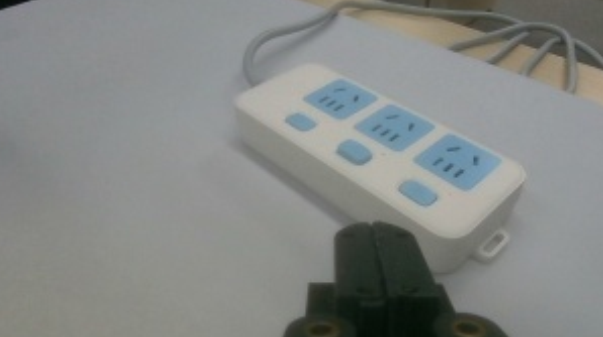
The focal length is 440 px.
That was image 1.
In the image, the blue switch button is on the right.
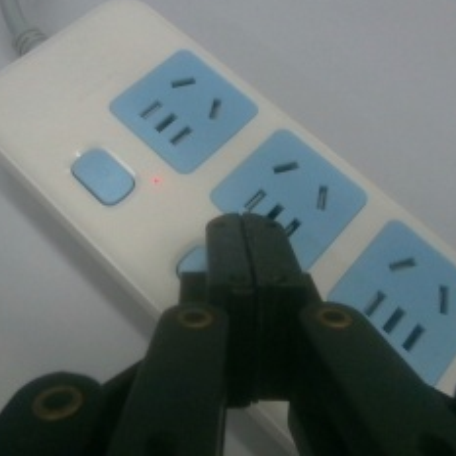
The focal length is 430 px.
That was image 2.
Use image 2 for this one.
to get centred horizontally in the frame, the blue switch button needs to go right.
